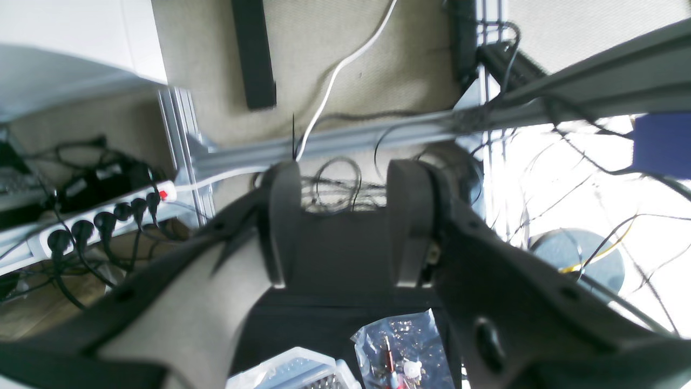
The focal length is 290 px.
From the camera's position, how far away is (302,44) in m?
0.57

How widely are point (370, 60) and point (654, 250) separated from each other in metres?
0.65

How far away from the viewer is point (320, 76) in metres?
0.57

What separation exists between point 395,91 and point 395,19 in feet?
0.41

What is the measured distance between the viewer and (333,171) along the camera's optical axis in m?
0.61

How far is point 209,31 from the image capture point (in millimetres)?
582

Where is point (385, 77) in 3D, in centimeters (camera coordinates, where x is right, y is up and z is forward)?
(6.6, 23.0, 56.1)

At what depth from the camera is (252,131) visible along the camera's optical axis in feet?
2.01

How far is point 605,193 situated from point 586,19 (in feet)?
1.01

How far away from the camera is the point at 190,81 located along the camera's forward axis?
608 millimetres

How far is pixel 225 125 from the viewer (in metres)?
0.62

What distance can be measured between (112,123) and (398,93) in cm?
58.7

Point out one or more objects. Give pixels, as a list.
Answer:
- power strip (92,218)

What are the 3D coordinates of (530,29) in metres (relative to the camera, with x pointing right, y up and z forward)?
(0.312, 0.293, 0.507)

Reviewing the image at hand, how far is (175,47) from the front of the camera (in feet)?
1.96
